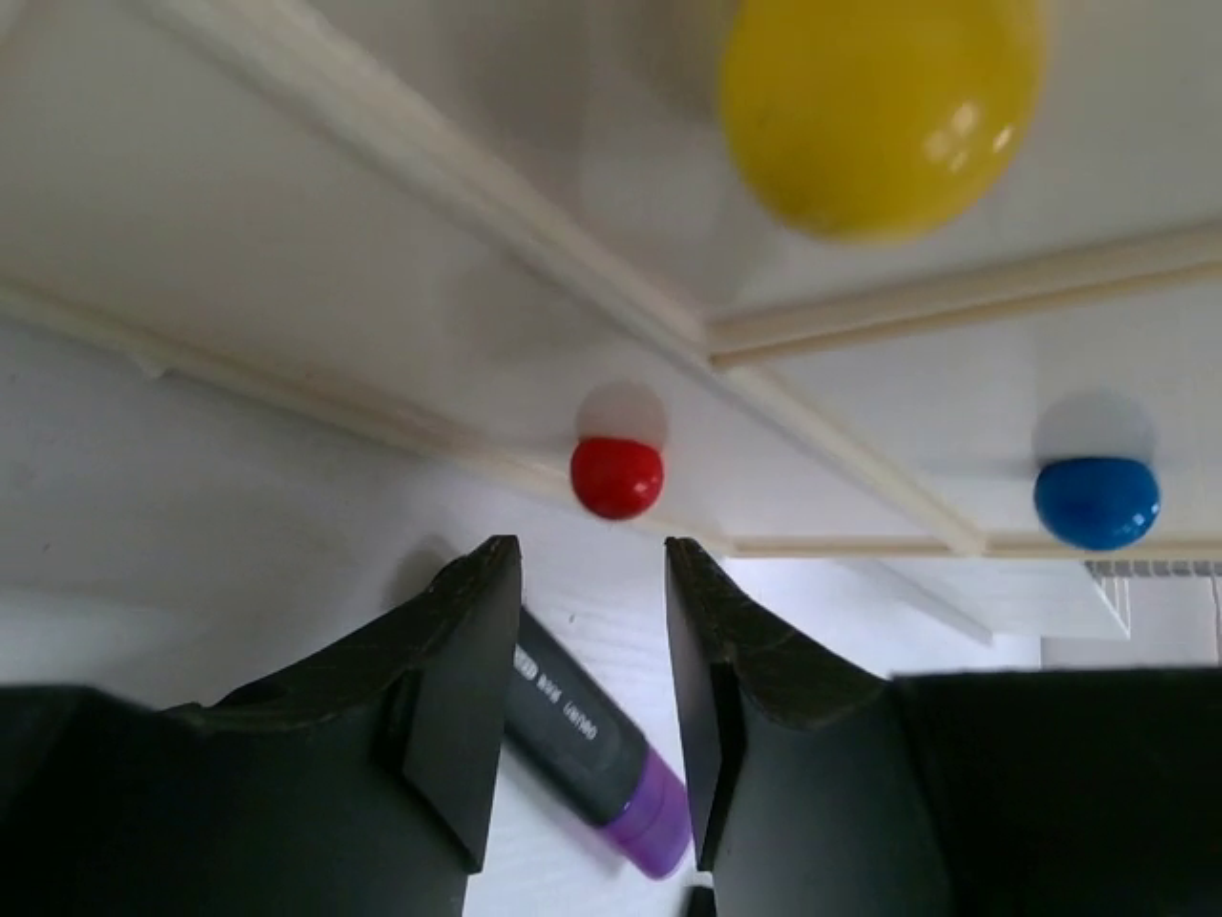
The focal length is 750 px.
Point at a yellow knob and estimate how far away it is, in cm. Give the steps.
Pixel: (877, 106)
Endpoints: (720, 120), (1032, 120)
Size in the image = 1032 − 720 = 312 px
Real size ≈ 1.9 cm
Distance from the camera = focal length × real size / size in the image = 750 × 1.9 / 312 = 4.6 cm
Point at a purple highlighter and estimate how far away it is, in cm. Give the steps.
Pixel: (602, 755)
Endpoints: (550, 782), (624, 713)
Size in the image = √((624 − 550)² + (782 − 713)²) = 101 px
Real size ≈ 2.5 cm
Distance from the camera = focal length × real size / size in the image = 750 × 2.5 / 101 = 18.6 cm
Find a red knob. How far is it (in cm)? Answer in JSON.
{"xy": [615, 476], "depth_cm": 14.5}
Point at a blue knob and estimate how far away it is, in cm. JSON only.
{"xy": [1096, 499], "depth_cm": 12.6}
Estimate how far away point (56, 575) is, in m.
0.11
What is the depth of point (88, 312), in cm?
11.0
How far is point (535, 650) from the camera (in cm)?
16.8
